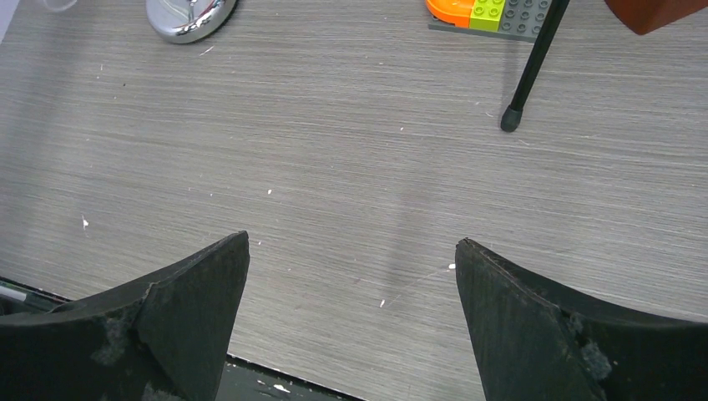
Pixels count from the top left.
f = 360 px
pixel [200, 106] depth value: 49.2 cm
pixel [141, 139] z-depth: 50.5 cm
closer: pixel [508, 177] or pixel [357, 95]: Pixel [508, 177]
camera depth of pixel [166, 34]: 51.8 cm
